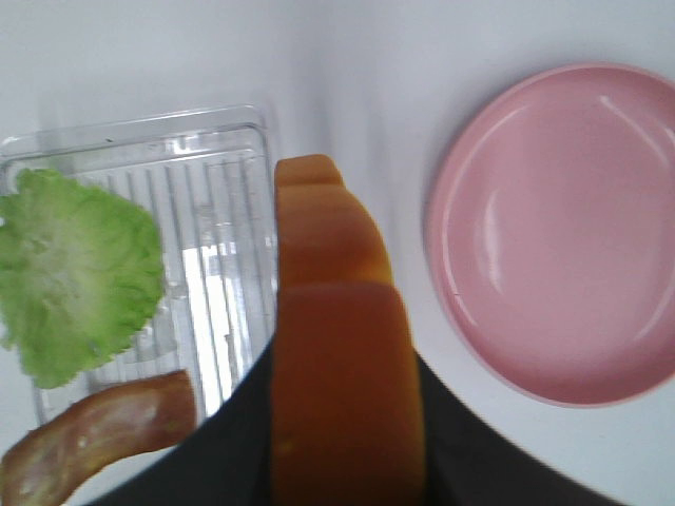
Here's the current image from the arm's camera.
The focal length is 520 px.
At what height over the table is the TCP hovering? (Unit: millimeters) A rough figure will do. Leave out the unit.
208
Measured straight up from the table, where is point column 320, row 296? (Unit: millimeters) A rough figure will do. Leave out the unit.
251
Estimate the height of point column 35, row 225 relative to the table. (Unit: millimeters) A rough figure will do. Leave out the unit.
32
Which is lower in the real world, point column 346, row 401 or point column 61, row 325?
point column 61, row 325
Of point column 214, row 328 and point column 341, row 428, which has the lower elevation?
point column 214, row 328
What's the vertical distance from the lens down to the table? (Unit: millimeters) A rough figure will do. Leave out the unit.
326
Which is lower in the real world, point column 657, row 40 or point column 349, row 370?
point column 657, row 40
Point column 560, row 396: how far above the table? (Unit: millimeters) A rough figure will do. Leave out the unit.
23
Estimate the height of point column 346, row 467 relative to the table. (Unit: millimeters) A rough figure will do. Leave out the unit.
265
